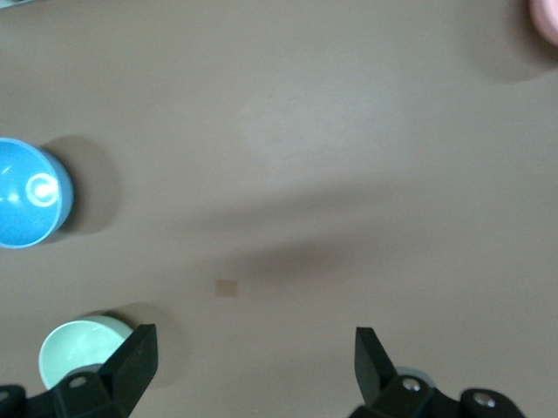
[request] Tell me the actual length of the green bowl. Answer in meters.
[reply] 0.132 m.
